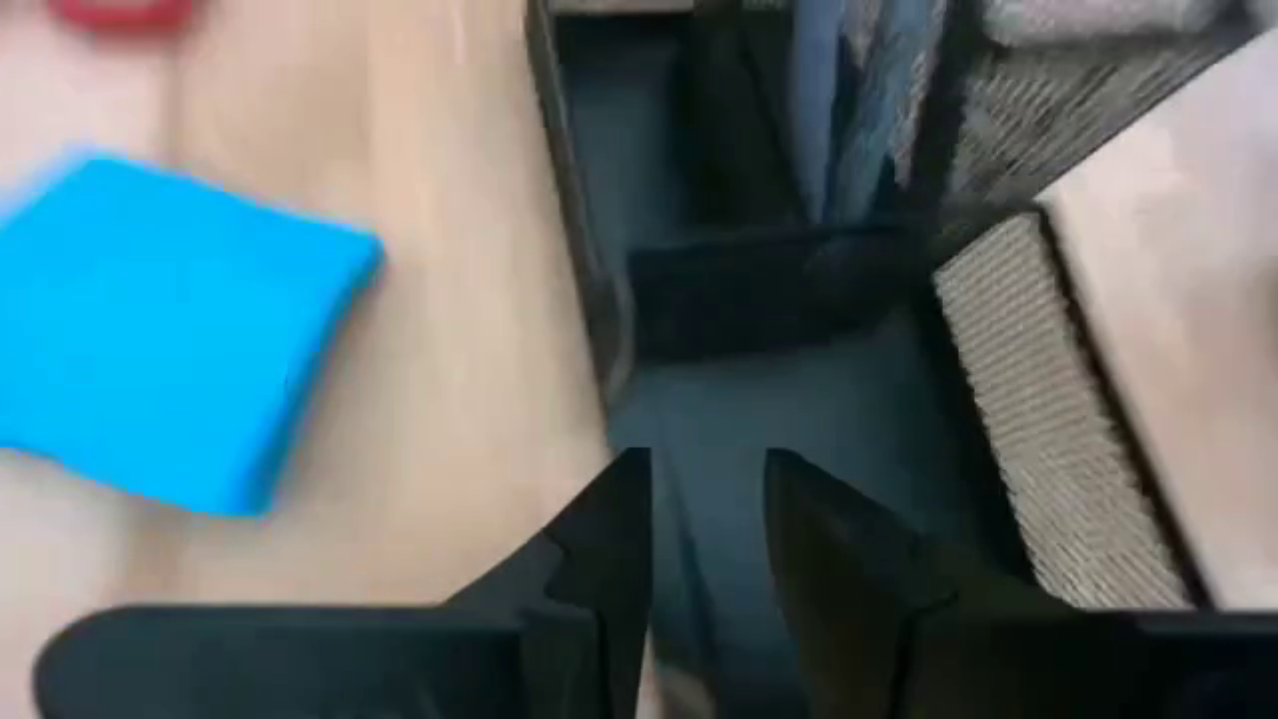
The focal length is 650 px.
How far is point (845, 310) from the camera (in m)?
0.18
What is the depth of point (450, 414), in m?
0.16
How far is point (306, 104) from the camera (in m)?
0.18
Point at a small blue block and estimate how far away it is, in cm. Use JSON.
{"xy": [180, 290], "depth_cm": 14.4}
